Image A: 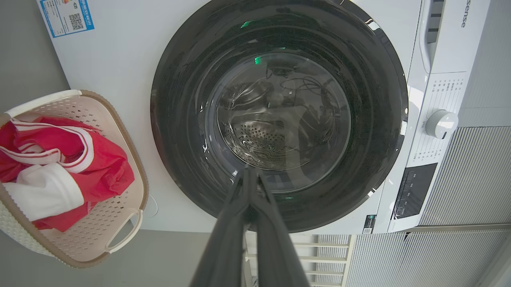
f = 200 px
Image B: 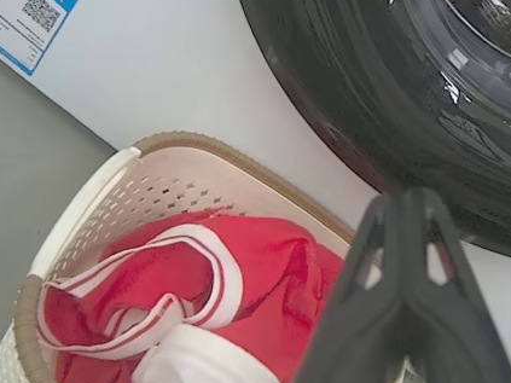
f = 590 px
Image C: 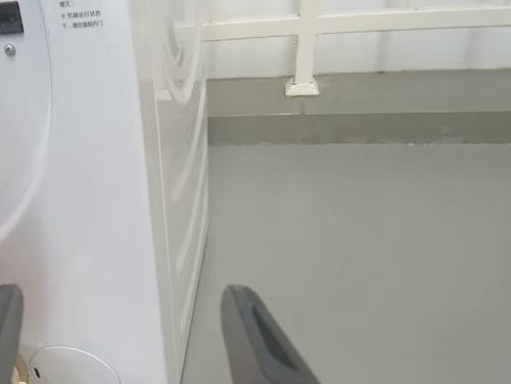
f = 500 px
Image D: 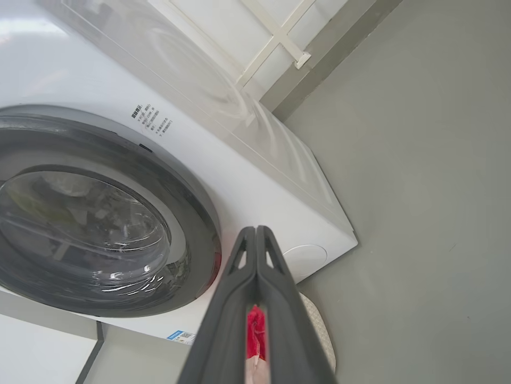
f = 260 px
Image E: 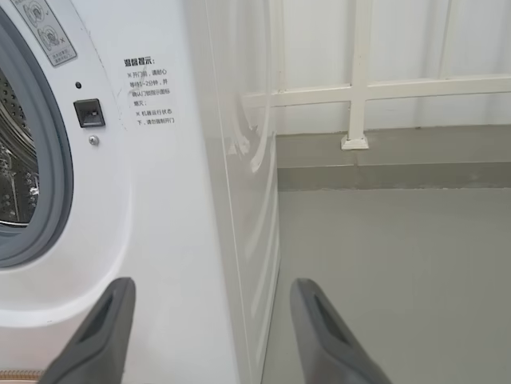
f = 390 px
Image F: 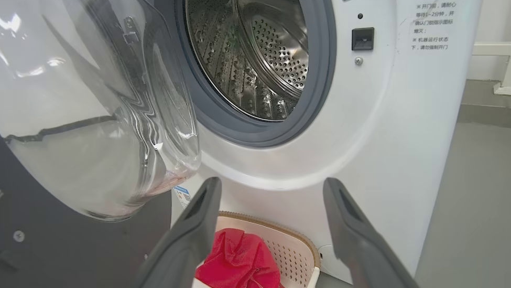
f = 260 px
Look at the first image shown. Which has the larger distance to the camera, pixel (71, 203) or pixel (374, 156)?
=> pixel (374, 156)
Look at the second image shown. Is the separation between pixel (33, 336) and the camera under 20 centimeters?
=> no
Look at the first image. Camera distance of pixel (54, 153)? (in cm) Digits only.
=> 28.3
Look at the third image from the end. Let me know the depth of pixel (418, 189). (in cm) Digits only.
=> 47.7
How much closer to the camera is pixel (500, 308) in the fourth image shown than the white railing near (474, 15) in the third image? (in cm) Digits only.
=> 75.3
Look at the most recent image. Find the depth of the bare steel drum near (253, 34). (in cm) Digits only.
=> 67.8
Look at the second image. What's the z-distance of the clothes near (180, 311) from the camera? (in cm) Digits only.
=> 40.6
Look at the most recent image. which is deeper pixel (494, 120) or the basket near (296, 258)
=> pixel (494, 120)
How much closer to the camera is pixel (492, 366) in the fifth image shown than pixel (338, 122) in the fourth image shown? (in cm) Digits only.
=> 21.2
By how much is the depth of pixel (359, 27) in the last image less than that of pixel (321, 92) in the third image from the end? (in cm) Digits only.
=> 67.9
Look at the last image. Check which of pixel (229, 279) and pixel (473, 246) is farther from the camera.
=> pixel (473, 246)
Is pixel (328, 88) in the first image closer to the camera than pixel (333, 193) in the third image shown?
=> yes
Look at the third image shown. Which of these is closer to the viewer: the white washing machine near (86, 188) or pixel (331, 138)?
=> white washing machine near (86, 188)
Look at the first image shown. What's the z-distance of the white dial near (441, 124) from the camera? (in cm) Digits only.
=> 32.3
